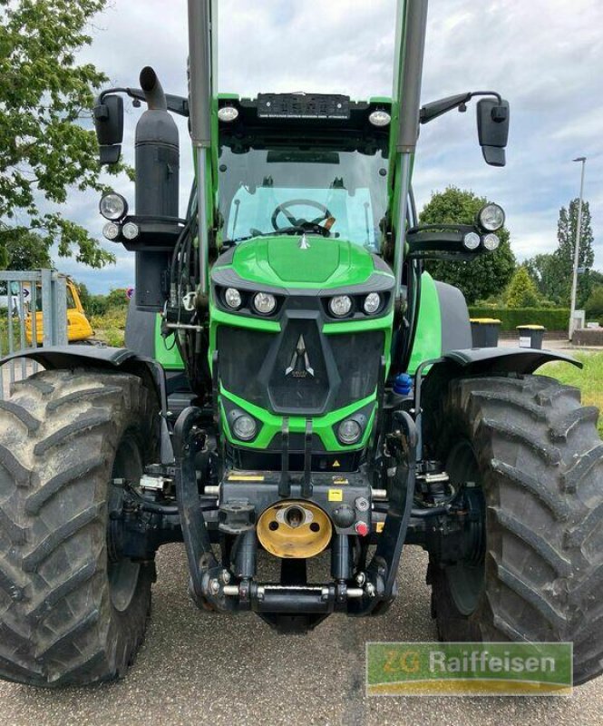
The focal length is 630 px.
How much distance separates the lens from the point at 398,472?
9.12ft

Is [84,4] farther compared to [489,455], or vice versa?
[84,4]

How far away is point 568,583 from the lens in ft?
8.04

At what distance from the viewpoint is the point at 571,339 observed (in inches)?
1114

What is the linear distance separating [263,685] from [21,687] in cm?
111

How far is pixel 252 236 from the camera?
3686 mm

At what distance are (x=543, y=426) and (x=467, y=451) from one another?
644 millimetres

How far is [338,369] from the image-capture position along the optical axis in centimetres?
272

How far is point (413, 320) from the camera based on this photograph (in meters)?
3.69

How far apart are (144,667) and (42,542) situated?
1.06 m

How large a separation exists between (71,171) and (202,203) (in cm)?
1396

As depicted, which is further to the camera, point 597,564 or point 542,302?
point 542,302

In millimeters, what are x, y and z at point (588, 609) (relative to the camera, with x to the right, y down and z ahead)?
(1129, 970, 2492)

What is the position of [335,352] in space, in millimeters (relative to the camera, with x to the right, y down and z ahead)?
(143, -45, 2701)

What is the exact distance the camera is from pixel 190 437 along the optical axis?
2.85m

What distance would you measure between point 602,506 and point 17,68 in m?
15.4

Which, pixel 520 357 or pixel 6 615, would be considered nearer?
pixel 6 615

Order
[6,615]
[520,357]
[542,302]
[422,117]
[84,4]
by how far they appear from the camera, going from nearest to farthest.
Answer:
[6,615] < [520,357] < [422,117] < [84,4] < [542,302]

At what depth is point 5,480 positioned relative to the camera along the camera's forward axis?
2.52 m

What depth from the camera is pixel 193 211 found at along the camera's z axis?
11.5 feet

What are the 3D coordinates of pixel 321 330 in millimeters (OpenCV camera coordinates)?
(83, -134, 2635)

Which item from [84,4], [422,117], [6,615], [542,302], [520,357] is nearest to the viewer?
[6,615]

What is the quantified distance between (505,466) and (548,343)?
29.6 metres
